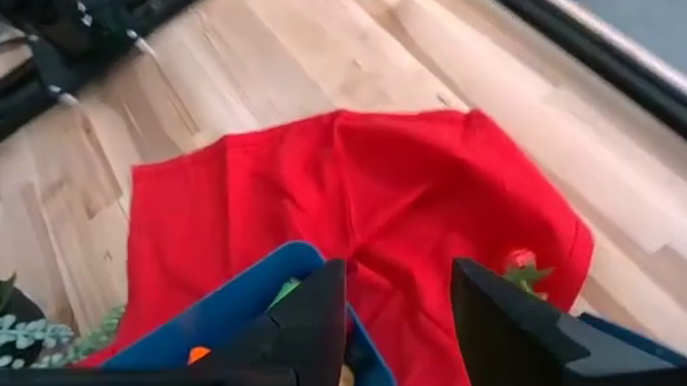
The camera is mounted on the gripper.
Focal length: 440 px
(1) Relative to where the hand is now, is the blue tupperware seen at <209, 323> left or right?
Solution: left
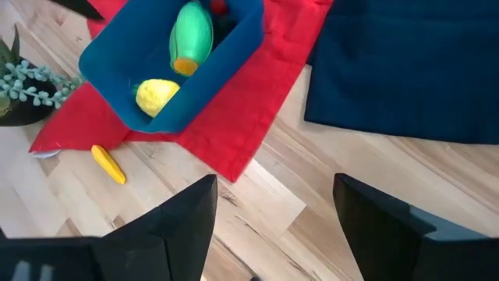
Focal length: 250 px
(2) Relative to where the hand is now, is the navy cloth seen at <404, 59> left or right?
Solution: right
